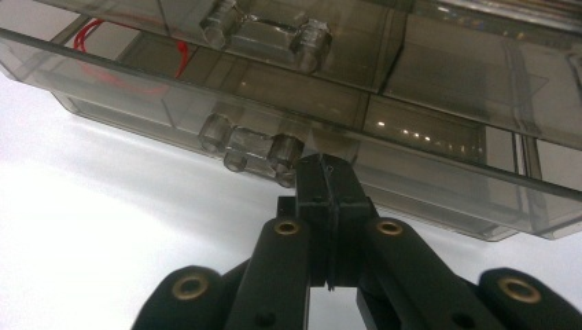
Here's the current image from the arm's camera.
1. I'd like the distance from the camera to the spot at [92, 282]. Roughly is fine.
13 centimeters.
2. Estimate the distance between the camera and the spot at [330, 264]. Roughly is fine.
8 centimeters.
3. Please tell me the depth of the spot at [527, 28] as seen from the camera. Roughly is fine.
7 centimeters.
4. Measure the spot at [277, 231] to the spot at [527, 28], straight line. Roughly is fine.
7 centimeters.
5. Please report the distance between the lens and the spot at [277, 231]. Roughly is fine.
7 centimeters.
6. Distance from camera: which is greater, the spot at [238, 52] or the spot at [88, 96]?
The spot at [88, 96].
